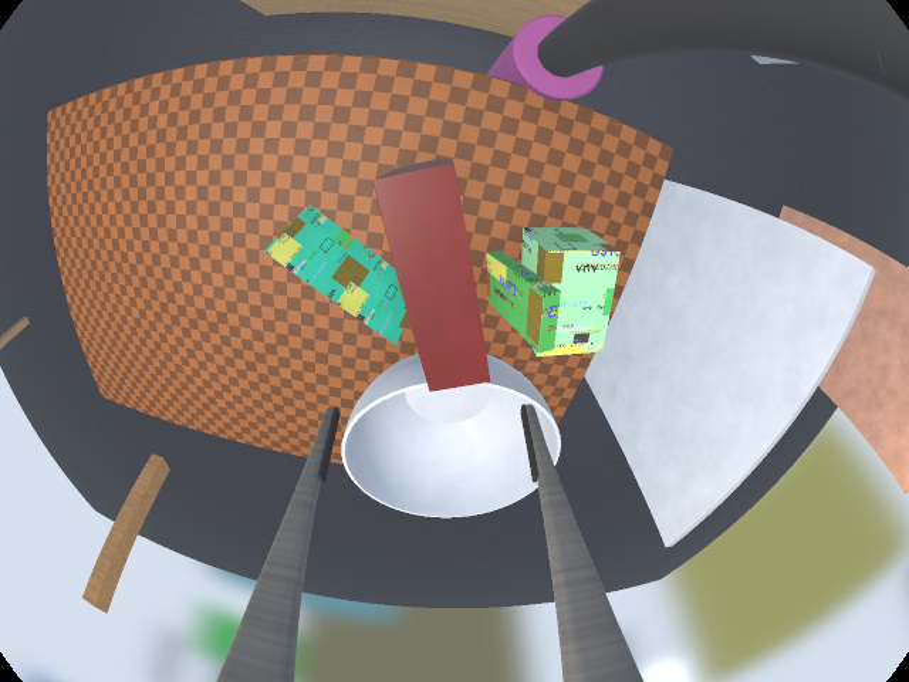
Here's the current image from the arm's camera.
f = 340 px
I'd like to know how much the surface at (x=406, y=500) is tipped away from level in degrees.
~86°.
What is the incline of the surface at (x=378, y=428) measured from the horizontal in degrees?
~58°.
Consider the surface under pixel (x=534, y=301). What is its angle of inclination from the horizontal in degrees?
~74°.
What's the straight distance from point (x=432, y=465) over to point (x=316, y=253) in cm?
~31 cm.
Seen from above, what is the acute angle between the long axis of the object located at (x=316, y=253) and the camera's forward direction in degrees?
~44°.
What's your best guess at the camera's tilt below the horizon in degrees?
~58°.
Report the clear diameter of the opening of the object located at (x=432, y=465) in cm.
~23 cm.
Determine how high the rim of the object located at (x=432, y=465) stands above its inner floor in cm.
~12 cm.
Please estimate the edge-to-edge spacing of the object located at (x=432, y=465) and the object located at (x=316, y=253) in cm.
~2 cm.
